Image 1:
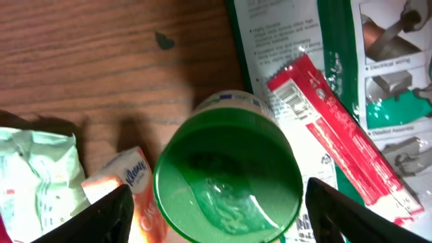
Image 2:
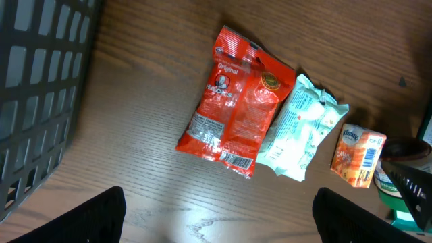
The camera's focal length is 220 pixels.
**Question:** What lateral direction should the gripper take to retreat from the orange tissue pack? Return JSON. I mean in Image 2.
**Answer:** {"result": "left"}

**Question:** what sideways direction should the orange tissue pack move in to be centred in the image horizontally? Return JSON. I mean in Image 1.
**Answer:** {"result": "right"}

